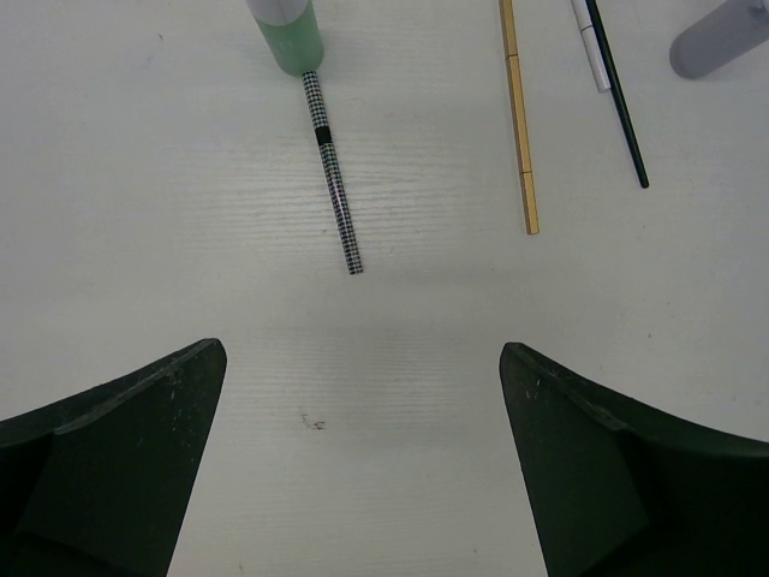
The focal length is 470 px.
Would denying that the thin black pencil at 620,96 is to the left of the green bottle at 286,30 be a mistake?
no

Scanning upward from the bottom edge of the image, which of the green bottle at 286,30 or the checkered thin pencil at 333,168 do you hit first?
the checkered thin pencil

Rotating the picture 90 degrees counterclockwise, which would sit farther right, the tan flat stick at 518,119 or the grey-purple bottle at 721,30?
the tan flat stick

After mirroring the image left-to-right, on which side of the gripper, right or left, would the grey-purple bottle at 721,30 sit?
left

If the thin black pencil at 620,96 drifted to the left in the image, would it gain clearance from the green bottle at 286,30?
no

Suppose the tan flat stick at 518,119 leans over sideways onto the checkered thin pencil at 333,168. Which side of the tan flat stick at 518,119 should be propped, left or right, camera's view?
left

